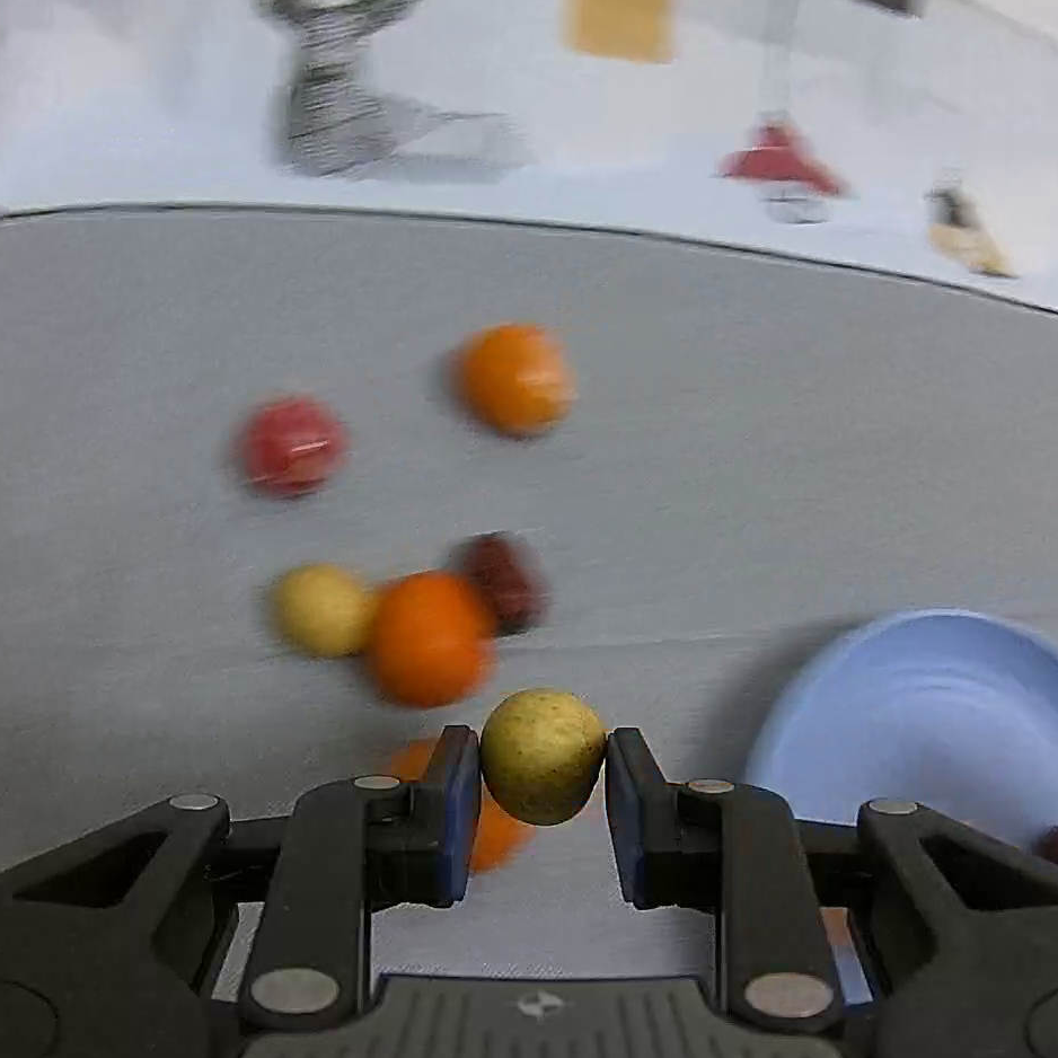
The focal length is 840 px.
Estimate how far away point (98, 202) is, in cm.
31.0
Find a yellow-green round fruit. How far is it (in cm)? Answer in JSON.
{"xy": [324, 607], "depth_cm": 22.3}
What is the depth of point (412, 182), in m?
0.360
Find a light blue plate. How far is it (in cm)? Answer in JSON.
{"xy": [963, 714], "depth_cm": 27.1}
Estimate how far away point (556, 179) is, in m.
0.386
